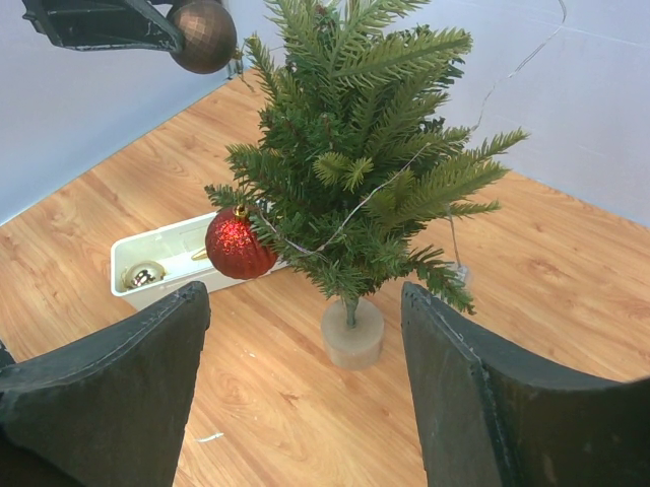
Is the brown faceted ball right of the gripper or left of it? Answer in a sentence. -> The side of the gripper that the brown faceted ball is on is the left.
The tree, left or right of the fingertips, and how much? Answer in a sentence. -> Taken left-right from the claw, the tree is located 30 millimeters to the right.
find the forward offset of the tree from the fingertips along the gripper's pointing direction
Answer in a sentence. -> In the gripper's forward direction, the gap from the tips to the tree measures 141 millimeters.
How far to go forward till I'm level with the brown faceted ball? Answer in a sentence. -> Moving straight along its axis, the tool tip reaches the level of the brown faceted ball after 198 millimeters.
